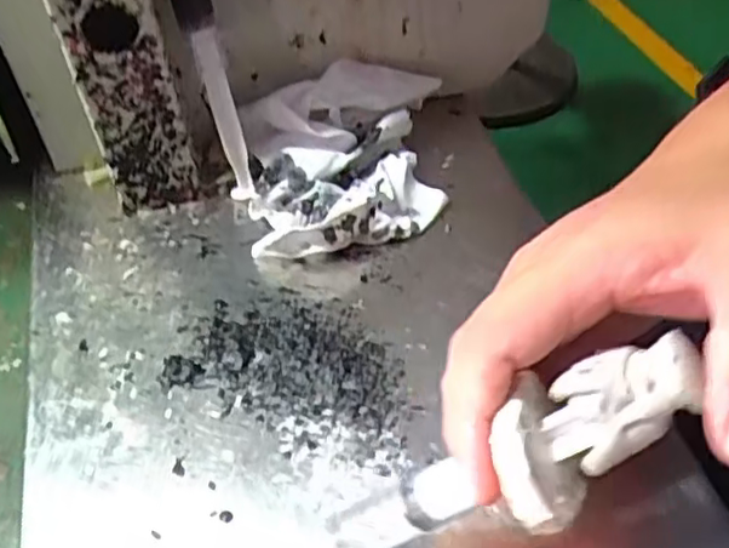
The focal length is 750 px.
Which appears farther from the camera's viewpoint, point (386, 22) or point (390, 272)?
point (386, 22)

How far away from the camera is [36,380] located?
11.93 inches

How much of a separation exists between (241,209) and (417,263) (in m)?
0.093

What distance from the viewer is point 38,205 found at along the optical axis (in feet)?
1.216

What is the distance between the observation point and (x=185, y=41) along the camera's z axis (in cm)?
32.1

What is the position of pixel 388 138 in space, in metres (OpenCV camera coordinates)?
(0.012, -0.067, 0.370)

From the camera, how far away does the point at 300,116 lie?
0.357 m

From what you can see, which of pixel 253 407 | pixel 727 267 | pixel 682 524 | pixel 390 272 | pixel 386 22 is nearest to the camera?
pixel 727 267

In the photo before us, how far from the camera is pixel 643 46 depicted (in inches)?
64.06

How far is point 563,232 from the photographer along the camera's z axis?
0.218 metres

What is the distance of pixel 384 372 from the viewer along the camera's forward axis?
0.971 feet

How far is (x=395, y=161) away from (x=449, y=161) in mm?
33

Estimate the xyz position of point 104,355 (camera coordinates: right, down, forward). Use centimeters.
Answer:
(-10.7, 3.4, 30.9)

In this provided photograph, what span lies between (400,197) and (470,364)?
16.2 centimetres

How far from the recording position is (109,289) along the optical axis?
1.090ft

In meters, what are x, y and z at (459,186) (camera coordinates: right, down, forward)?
(0.046, -0.043, 0.363)

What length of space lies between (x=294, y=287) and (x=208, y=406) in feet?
0.219

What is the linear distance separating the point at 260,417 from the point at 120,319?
3.24 inches

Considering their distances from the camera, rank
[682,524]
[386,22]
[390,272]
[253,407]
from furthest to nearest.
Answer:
1. [386,22]
2. [390,272]
3. [253,407]
4. [682,524]

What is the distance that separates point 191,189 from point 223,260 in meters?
0.046

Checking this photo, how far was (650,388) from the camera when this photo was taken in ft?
0.617

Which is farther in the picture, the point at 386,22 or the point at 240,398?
the point at 386,22
